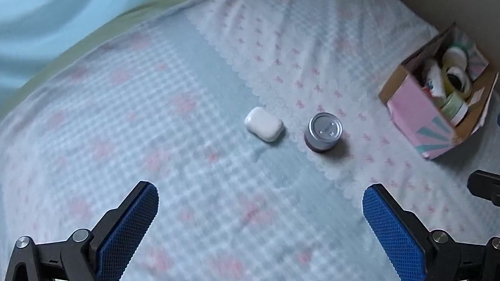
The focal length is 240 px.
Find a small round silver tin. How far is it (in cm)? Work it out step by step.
Location: (324, 131)
Edge pixels: (314, 151), (332, 114)
Apparent span = sqrt((332 - 314)^2 + (151 - 114)^2) = 41 px
Actual span: about 6.3 cm
Depth = focal length * actual span / apparent span = 240 * 6.3 / 41 = 36.9 cm
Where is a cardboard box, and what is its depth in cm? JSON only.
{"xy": [418, 118], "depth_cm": 35.6}
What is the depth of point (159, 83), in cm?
42.5
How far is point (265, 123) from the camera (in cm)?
38.1
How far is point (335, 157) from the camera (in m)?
0.37
